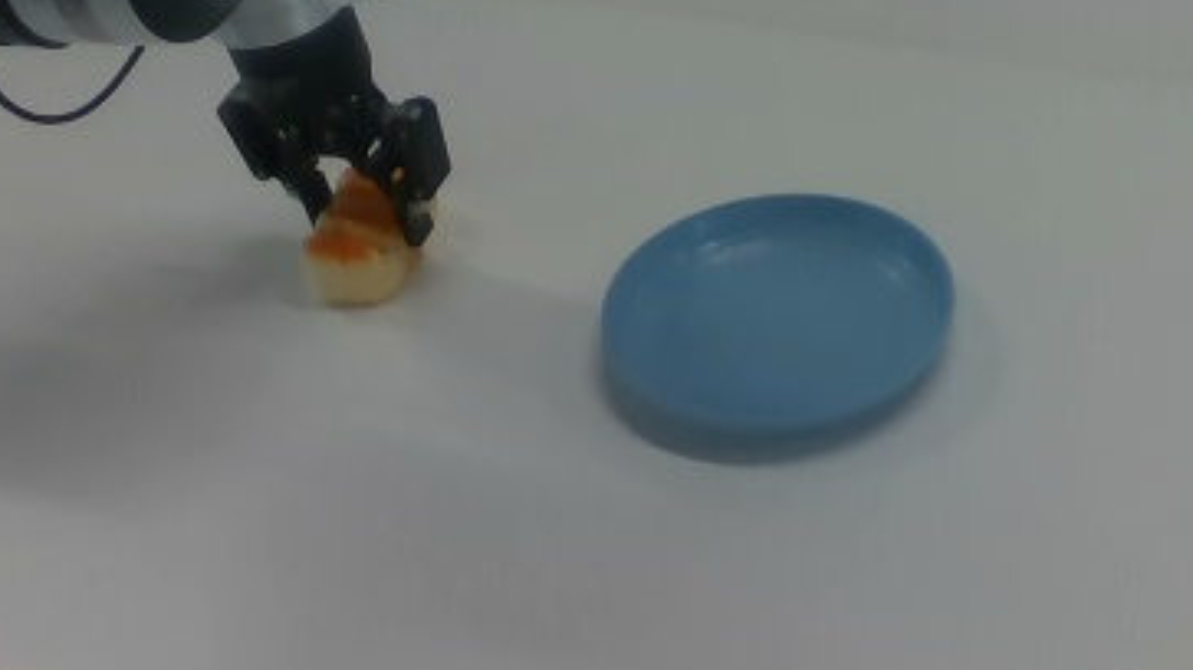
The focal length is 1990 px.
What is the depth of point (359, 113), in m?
1.15
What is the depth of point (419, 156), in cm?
115.2
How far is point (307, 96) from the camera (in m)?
1.12
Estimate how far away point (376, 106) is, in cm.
115.4
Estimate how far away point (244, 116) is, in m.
1.20
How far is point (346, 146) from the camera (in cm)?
116.3
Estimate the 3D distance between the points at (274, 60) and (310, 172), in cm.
13.9
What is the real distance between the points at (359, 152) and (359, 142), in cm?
0.6
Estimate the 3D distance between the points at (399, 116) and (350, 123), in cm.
3.2
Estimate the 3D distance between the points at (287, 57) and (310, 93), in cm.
2.8
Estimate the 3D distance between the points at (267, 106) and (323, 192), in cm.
12.1
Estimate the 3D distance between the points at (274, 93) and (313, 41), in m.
0.04
